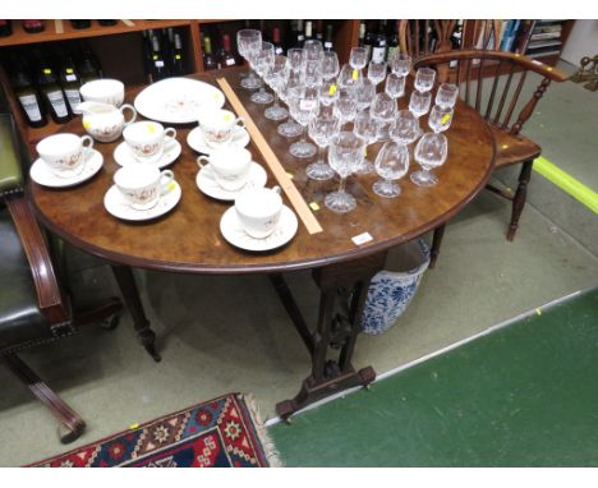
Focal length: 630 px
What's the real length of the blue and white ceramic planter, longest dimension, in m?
0.28 metres
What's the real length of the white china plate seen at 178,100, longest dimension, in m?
0.23 metres
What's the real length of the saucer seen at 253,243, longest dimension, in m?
0.15 metres
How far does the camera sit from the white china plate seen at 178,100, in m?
1.60 metres
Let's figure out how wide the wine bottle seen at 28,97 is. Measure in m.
0.07 metres
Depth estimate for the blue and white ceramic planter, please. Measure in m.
1.67 metres
